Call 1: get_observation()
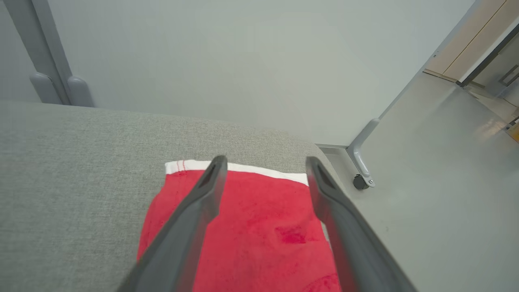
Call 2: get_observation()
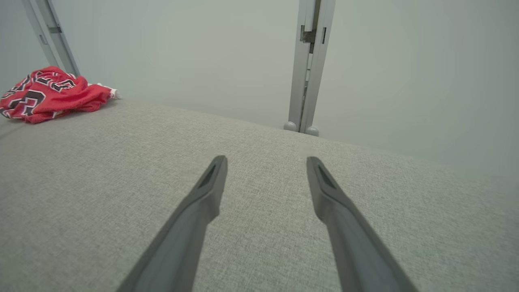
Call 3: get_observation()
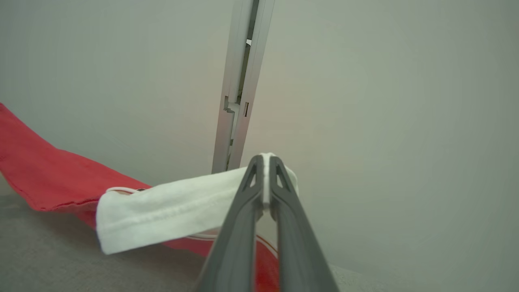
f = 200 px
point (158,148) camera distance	577 mm
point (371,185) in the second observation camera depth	216 mm
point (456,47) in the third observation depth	370 mm
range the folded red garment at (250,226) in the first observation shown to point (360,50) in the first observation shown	600 mm
